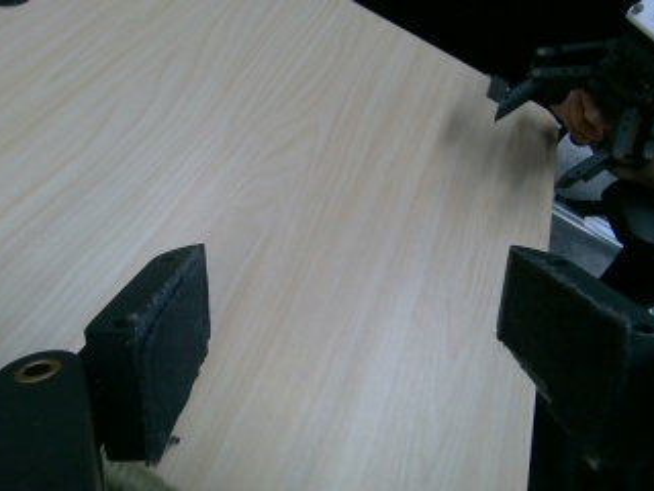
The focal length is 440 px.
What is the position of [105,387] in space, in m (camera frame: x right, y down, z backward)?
(-0.034, 0.022, -0.067)

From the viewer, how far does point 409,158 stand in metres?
0.410

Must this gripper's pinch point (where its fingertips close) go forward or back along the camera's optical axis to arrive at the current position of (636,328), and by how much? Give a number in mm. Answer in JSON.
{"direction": "back", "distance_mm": 44}

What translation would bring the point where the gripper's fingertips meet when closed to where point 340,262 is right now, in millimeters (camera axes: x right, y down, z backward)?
(2, 6, -214)

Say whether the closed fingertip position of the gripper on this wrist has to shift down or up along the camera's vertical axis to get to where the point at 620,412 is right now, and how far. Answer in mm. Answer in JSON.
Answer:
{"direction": "down", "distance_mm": 20}

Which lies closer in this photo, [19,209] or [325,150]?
[19,209]

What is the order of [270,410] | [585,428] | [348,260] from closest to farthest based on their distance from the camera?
[585,428]
[270,410]
[348,260]

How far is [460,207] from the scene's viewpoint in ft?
1.305

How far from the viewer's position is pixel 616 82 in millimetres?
373

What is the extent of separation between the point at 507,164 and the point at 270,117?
0.245 m

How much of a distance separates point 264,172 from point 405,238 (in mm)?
124

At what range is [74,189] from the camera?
29.0 centimetres

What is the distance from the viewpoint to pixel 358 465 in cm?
25.7

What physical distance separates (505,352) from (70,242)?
310mm

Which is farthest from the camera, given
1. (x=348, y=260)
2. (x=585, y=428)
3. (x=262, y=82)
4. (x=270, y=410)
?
(x=262, y=82)

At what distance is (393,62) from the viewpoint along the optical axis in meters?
0.483

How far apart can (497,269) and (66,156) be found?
34.2 centimetres

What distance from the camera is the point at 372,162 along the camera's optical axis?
15.43 inches

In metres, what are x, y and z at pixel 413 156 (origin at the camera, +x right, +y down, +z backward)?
(0.081, -0.083, -0.414)

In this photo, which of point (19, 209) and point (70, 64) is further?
point (70, 64)

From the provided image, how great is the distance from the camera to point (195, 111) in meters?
0.358

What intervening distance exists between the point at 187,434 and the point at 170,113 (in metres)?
0.241

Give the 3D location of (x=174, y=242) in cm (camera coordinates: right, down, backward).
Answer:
(-10.2, -0.2, -29.3)

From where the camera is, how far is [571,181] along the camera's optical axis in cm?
36.3

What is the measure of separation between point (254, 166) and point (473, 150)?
0.229 meters

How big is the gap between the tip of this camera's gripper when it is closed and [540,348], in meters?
0.045

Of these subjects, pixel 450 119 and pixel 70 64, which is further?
pixel 450 119
